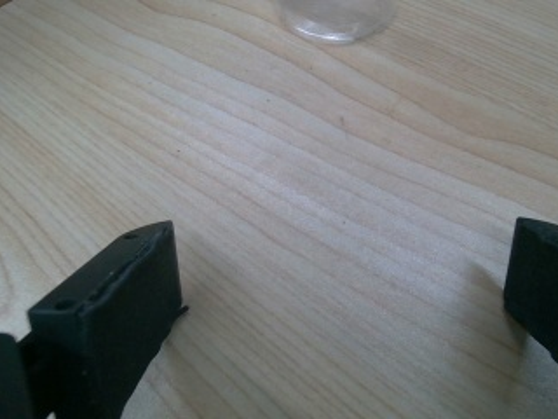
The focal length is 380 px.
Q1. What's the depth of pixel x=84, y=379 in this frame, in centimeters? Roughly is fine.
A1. 6 centimeters

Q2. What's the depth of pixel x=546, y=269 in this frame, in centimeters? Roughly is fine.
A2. 7 centimeters

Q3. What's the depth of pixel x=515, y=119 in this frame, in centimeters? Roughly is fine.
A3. 12 centimeters

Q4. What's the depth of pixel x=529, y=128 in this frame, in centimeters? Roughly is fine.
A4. 12 centimeters

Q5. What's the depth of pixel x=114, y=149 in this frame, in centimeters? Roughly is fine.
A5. 13 centimeters

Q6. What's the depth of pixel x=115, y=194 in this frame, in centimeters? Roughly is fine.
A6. 12 centimeters

